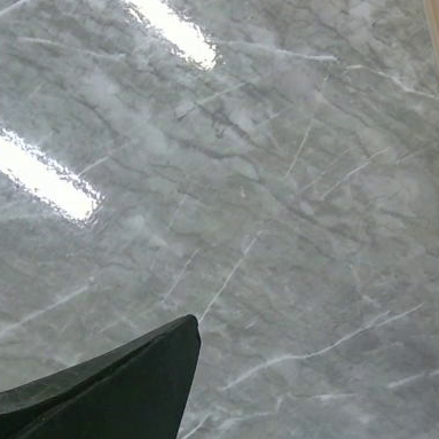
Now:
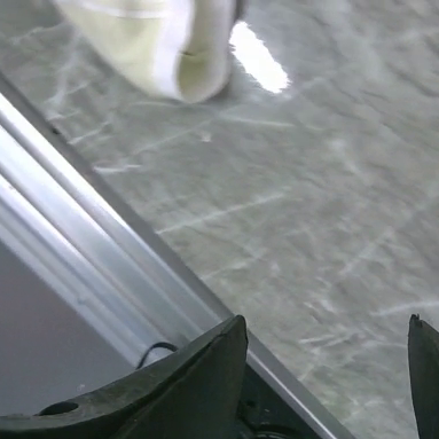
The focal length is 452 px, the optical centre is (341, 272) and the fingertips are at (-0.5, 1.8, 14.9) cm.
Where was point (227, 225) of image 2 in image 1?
[25, 338]
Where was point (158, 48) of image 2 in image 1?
out of view
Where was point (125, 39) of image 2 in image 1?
out of view
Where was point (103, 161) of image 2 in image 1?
out of view
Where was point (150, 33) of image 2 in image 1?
out of view
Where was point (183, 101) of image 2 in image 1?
out of view
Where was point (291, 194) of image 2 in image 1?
[97, 284]
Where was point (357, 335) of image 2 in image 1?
[210, 418]
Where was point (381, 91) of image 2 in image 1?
[169, 161]
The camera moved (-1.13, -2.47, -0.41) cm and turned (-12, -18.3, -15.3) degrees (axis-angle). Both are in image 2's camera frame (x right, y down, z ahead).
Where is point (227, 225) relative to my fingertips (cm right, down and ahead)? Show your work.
Same point in image 1: (25, 338)
Lens distortion: small
With the camera's turn undone = (25, 338) rotated by (12, 18.3, 15.3) degrees = (210, 184)
Disparity in y = 184 - 225 = -41 px
Pixels from centre = 184 - 272 = -88 px
Depth = (focal length * move down - pixels from centre * move ahead) / disparity = (452 * (-2.47) - (-88) * (-0.41)) / (-41) = (-1116.44 - 36.08) / (-41) = -1152.52 / (-41) = 28.1 cm
Right of the camera = (x - centre x) * depth / focal length = (227 - 341) * 28.1 / 452 = -7.1 cm
Down from the camera = (y - centre y) * depth / focal length = (225 - 272) * 28.1 / 452 = -2.9 cm
Offset = (right, down, depth) - fingertips = (-7.1, -2.9, 28.1) - (-0.5, 1.8, 14.9) = (-6.6, -4.7, 13.2) cm
Between the fingers? no
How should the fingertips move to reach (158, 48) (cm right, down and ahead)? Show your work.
Same point in image 1: out of view, so can't triangulate
Depth: about 21.5 cm
Right of the camera: about -8.8 cm
Down from the camera: about -10.8 cm
Offset = (right, down, depth) - fingertips = (-8.8, -10.8, 21.5) - (-0.5, 1.8, 14.9) = (-8.3, -12.6, 6.6) cm
Between the fingers? no
